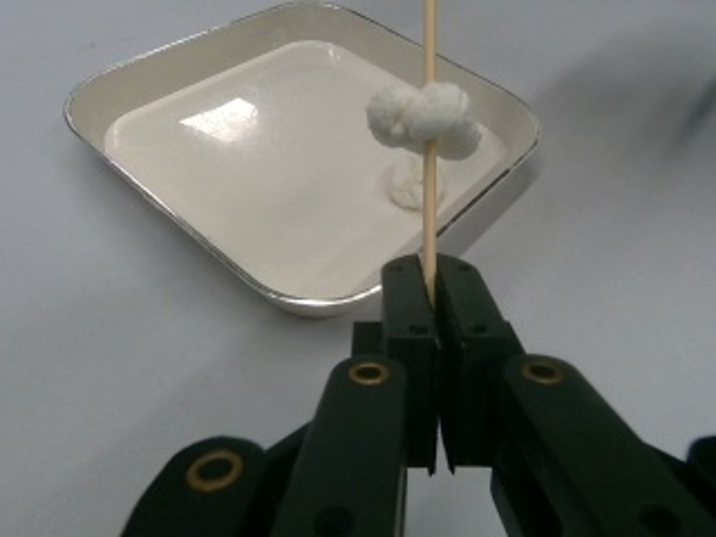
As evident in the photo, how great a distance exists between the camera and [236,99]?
0.224m

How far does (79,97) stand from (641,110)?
26.7 centimetres

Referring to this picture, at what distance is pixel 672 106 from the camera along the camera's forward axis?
0.260 m

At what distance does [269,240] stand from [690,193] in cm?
18.9

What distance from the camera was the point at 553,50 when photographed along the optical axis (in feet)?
0.943

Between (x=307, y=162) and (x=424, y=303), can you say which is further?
(x=307, y=162)

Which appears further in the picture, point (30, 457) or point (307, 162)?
point (307, 162)

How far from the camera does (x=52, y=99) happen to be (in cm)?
21.5

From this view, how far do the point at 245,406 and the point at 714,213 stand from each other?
212 millimetres

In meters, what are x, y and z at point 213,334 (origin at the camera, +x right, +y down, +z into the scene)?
(-0.045, 0.020, 0.152)

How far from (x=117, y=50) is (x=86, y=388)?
7.13 inches

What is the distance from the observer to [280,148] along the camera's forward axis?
206 millimetres

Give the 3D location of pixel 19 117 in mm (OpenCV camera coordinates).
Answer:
(-141, -63, 206)

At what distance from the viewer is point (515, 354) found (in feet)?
0.243

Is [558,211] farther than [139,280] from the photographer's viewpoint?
Yes

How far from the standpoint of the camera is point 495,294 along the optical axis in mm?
172

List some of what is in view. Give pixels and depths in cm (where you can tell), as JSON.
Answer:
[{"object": "wooden skewer", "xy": [430, 200]}, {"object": "white tray", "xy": [177, 218], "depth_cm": 15.5}]

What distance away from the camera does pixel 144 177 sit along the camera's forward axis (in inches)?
7.42
